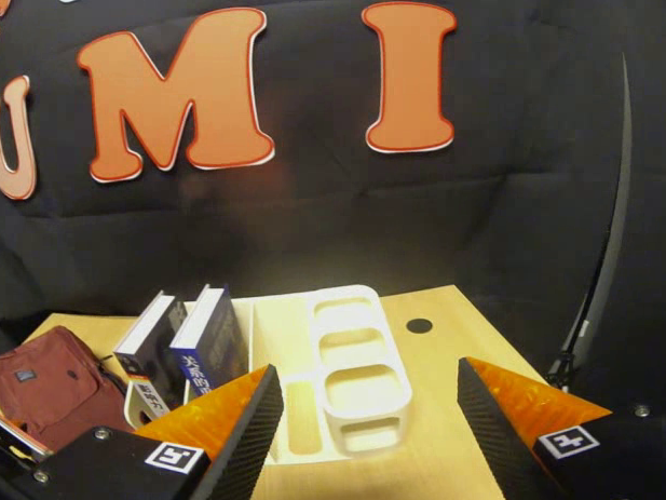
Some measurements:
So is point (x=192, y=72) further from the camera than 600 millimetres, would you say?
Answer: no
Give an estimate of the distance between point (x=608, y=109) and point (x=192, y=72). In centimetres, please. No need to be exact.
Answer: 80 centimetres
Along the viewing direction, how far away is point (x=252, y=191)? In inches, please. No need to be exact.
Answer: 22 inches
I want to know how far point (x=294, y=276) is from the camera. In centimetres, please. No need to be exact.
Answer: 68 centimetres
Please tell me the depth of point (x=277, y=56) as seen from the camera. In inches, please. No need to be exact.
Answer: 17 inches
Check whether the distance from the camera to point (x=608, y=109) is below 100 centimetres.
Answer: yes
